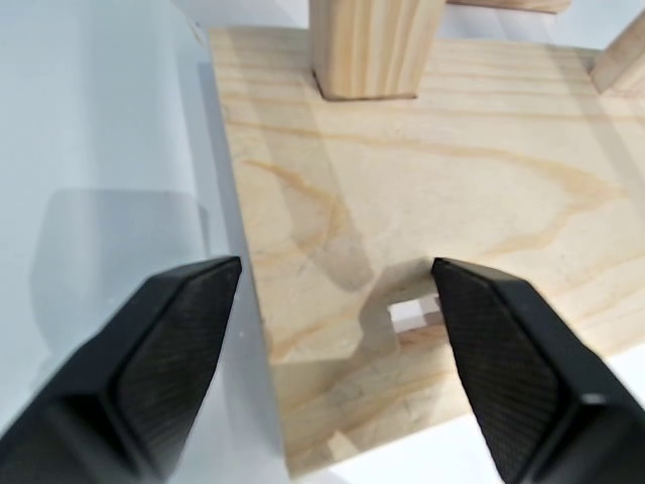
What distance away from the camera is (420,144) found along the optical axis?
12.2 cm

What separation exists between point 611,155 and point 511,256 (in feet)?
0.28

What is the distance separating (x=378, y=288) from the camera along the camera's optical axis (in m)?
0.10

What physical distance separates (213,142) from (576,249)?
0.505 feet

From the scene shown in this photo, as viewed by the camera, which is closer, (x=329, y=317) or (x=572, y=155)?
(x=329, y=317)

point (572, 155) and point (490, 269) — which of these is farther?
point (572, 155)

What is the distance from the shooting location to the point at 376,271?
10.2 cm

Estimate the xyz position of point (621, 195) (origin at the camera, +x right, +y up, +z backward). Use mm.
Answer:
(128, 27, -132)

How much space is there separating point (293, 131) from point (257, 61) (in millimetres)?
37

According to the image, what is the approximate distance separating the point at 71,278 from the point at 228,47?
0.11 metres

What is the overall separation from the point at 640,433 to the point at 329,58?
0.425ft

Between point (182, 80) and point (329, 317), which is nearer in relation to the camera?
point (329, 317)

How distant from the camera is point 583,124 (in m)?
0.14

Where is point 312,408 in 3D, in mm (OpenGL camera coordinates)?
(-4, -41, -83)

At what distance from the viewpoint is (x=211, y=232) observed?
123 mm

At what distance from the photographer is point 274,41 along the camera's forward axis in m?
0.13

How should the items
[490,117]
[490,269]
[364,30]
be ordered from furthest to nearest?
[490,117], [364,30], [490,269]

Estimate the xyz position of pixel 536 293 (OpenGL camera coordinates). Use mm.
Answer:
(46, -8, -67)

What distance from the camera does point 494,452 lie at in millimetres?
68

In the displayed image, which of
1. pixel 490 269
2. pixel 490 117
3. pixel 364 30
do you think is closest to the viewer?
pixel 490 269

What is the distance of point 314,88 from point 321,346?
10.4cm

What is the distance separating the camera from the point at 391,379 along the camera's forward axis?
0.294 ft

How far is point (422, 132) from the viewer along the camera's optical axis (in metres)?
0.12
